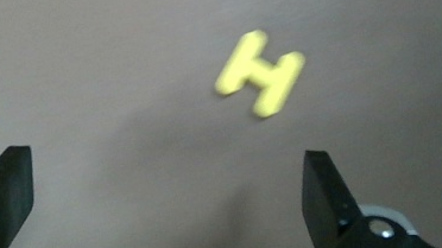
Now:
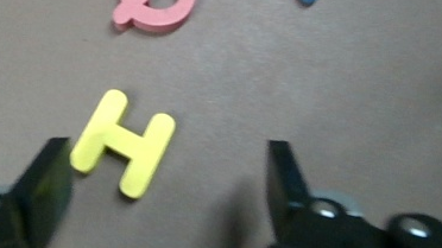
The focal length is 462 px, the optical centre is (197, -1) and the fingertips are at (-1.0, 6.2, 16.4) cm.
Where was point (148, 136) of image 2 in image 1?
[278, 69]
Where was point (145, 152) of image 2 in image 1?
[276, 81]
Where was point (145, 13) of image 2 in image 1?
out of view
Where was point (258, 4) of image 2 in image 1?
out of view
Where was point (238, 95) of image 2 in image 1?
[351, 42]
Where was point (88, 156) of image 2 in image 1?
[232, 81]
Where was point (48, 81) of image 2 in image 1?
[197, 20]
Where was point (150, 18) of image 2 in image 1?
out of view
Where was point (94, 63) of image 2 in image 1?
[234, 8]
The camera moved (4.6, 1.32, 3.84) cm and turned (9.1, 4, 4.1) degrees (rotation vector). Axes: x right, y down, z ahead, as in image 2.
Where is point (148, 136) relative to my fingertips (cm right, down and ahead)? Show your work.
In image 1: (278, 69)
Lens distortion: small
Corrected for the turn = (278, 69) rotated by (-9.1, -4, -4.1) degrees = (255, 140)
Parallax in x = 255 − 148 = 107 px
Pixels from centre = 255 − 197 = 58 px
Depth = (focal length × move right − pixels from centre × move ahead) ÷ parallax = (462 × 4.6 − 58 × 3.84) ÷ 107 = (2125.2 − 222.72) ÷ 107 = 1902.48 ÷ 107 = 17.8 cm
Right of the camera = (x − centre x) × depth ÷ focal length = (148 − 197) × 17.8 ÷ 462 = -1.9 cm
Down from the camera = (y − centre y) × depth ÷ focal length = (136 − (-1)) × 17.8 ÷ 462 = 5.3 cm
From the fingertips = (right, down, depth) − fingertips = (-1.9, 5.3, 17.8) − (-1.0, 6.2, 16.4) = (-0.9, -0.9, 1.4) cm
Would closing now pinch that exact spot? no
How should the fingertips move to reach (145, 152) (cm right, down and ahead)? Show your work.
In image 1: (276, 81)
Lens distortion: small
Corrected for the turn = (276, 81) rotated by (-9.1, -4, -4.1) degrees = (254, 153)
Parallax in x = 254 − 145 = 109 px
Pixels from centre = 254 − 197 = 57 px
Depth = (focal length × move right − pixels from centre × move ahead) ÷ parallax = (462 × 4.6 − 57 × 3.84) ÷ 109 = (2125.2 − 218.88) ÷ 109 = 1906.32 ÷ 109 = 17.5 cm
Right of the camera = (x − centre x) × depth ÷ focal length = (145 − 197) × 17.5 ÷ 462 = -2.0 cm
Down from the camera = (y − centre y) × depth ÷ focal length = (152 − (-1)) × 17.5 ÷ 462 = 5.8 cm
From the fingertips = (right, down, depth) − fingertips = (-2.0, 5.8, 17.5) − (-1.0, 6.2, 16.4) = (-1.0, -0.4, 1.1) cm
Would closing now pinch that exact spot? maybe
